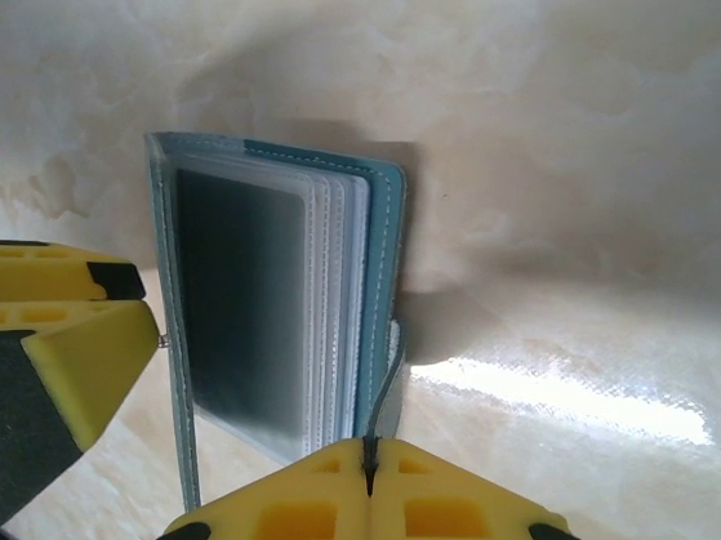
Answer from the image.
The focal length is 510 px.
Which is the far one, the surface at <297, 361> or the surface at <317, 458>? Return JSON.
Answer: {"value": "surface at <297, 361>"}
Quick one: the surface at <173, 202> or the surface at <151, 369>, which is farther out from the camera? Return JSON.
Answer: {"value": "surface at <151, 369>"}
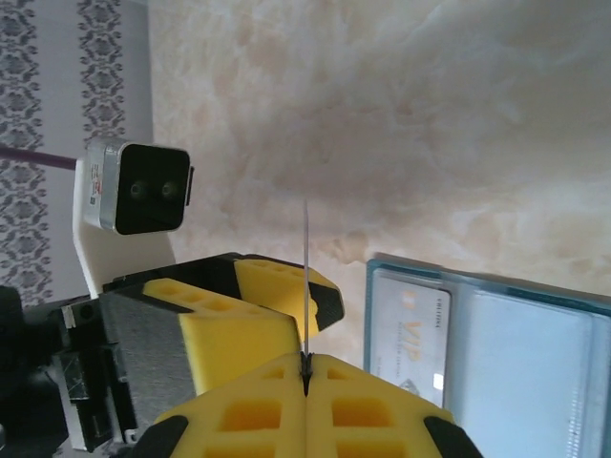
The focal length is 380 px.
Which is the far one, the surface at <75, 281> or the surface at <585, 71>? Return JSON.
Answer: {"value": "surface at <75, 281>"}
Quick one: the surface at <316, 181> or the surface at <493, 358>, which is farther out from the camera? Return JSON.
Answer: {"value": "surface at <316, 181>"}
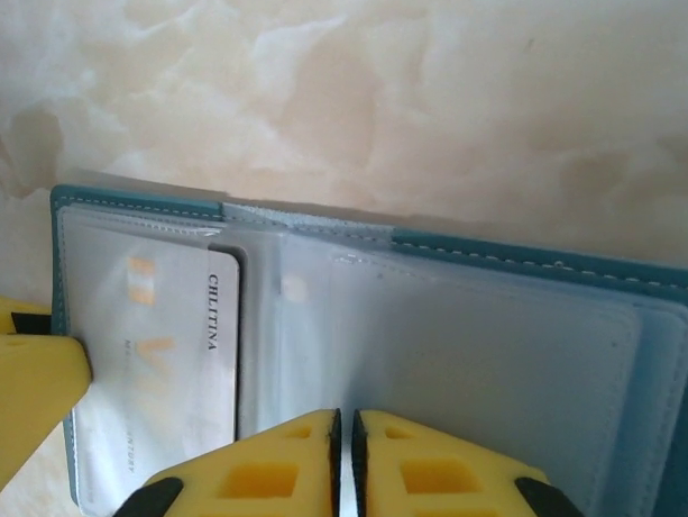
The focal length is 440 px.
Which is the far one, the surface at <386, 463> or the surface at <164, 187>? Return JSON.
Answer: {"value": "surface at <164, 187>"}
